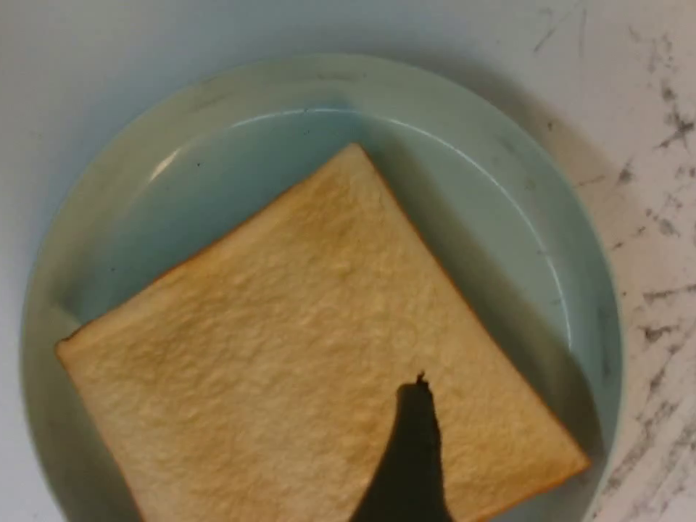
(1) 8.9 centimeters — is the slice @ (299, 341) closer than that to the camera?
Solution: Nope.
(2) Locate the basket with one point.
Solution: Not in view.
